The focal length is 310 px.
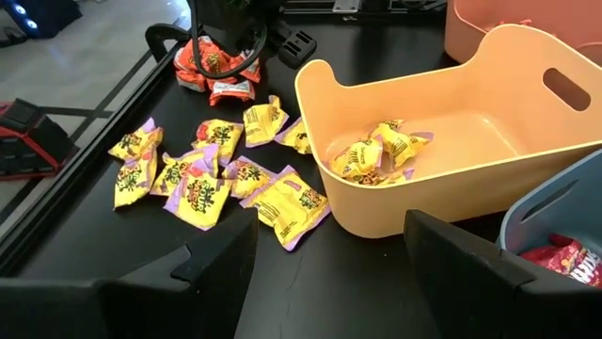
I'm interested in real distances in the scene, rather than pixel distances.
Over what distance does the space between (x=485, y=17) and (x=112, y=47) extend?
9.388 feet

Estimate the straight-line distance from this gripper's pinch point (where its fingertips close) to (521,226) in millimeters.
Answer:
202

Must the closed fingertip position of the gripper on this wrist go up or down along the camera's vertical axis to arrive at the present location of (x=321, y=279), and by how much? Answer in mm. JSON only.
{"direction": "down", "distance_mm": 85}

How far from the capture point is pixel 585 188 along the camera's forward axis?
238 millimetres

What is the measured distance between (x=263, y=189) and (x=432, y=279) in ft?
0.91

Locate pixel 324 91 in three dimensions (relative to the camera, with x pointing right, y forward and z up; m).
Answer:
(0.024, 0.354, 0.093)

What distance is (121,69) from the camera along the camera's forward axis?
2272 mm

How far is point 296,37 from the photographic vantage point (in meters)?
0.42

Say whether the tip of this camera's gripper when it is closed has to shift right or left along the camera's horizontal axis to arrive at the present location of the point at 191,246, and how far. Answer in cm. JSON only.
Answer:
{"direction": "left", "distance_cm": 3.8}

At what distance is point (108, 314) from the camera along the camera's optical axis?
0.04 m

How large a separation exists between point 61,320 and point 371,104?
0.38m

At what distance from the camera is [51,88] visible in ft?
7.23

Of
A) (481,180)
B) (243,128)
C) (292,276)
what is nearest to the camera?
(481,180)

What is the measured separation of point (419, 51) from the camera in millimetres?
534

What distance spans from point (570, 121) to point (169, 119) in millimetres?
518

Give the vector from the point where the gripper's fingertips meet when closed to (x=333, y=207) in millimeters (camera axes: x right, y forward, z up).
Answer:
(19, 193, -16)

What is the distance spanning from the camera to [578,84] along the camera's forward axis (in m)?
0.29

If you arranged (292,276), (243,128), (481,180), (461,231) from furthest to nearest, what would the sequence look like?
(243,128) → (292,276) → (481,180) → (461,231)

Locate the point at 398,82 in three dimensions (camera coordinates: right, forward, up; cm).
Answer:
(11.5, 36.9, 10.9)

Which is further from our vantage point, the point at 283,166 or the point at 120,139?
the point at 120,139

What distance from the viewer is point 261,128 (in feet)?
1.39

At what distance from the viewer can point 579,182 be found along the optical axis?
22.9cm

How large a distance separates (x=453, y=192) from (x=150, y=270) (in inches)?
9.33

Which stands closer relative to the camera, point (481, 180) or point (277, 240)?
point (481, 180)

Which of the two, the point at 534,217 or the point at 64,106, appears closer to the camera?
the point at 534,217

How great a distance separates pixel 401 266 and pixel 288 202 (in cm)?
13.3

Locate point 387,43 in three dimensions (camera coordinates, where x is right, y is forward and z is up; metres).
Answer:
(0.154, 0.560, 0.237)
